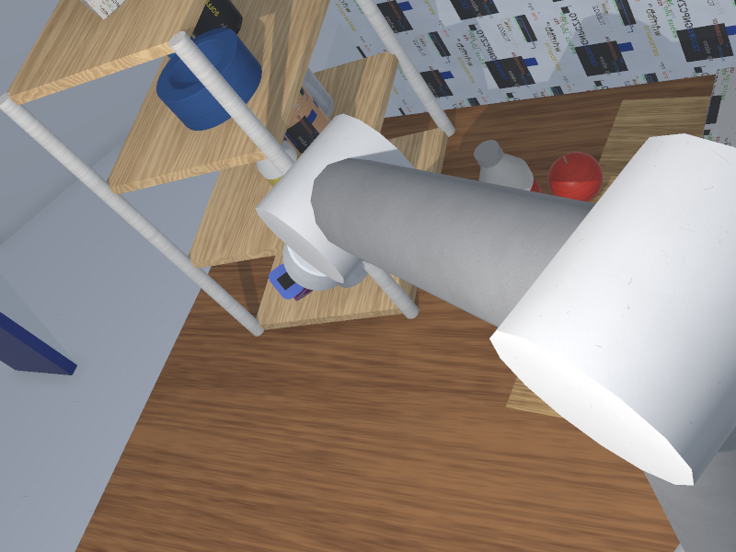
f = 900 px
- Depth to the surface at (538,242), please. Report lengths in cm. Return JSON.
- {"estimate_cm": 38.4}
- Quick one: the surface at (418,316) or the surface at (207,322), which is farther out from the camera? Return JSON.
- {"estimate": "surface at (207,322)"}
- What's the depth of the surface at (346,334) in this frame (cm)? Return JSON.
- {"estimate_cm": 117.5}
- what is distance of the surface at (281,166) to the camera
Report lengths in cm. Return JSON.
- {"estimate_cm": 92.9}
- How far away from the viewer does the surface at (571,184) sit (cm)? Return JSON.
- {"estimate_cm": 106.0}
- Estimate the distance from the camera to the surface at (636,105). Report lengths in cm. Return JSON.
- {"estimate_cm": 114.9}
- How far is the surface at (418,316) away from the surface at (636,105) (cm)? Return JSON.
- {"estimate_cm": 38.8}
